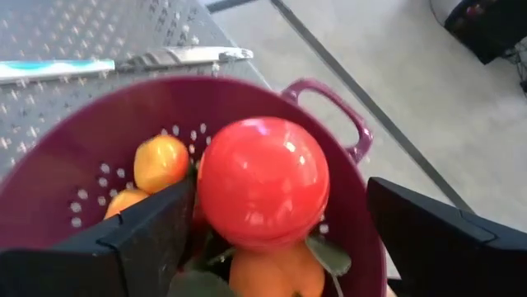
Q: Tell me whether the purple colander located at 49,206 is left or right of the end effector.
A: left
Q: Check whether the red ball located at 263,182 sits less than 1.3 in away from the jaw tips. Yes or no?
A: Yes
